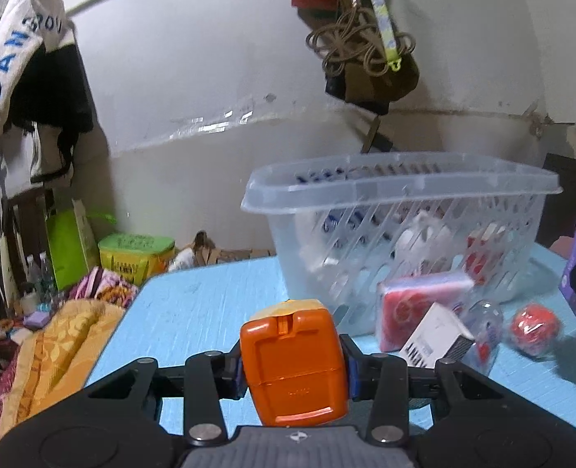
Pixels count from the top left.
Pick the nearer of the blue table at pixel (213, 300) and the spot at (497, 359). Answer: the spot at (497, 359)
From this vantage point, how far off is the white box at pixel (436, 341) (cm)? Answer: 15.2 centimetres
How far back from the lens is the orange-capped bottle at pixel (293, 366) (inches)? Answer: 3.9 inches
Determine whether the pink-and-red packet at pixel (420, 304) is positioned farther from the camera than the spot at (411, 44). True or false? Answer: false
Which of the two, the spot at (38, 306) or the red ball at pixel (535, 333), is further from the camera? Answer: the spot at (38, 306)
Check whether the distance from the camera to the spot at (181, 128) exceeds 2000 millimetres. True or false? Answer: false
